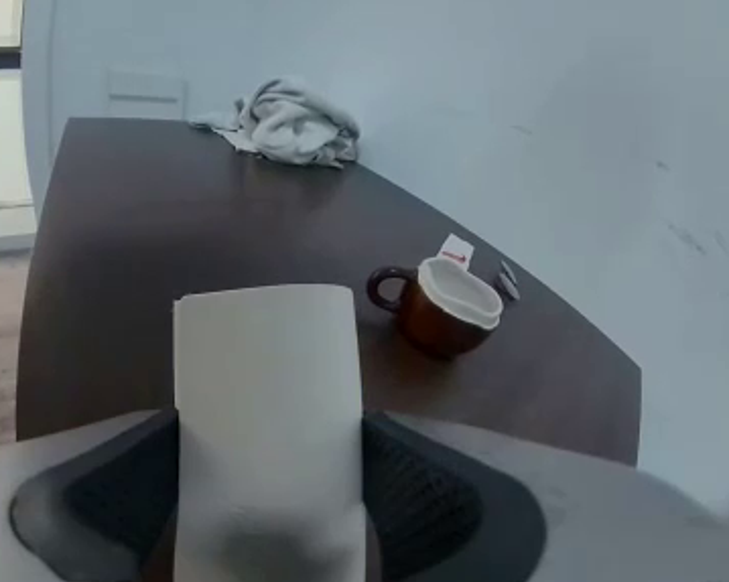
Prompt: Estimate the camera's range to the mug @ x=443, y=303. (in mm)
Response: Roughly 295 mm.

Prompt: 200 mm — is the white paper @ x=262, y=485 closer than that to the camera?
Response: Yes.

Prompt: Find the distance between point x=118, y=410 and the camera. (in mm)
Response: Roughly 150 mm.

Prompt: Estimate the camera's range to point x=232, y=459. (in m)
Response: Roughly 0.079 m.

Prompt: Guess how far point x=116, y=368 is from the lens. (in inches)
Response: Roughly 6.7 in.

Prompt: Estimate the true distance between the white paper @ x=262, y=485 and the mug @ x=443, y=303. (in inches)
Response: Roughly 9.5 in.

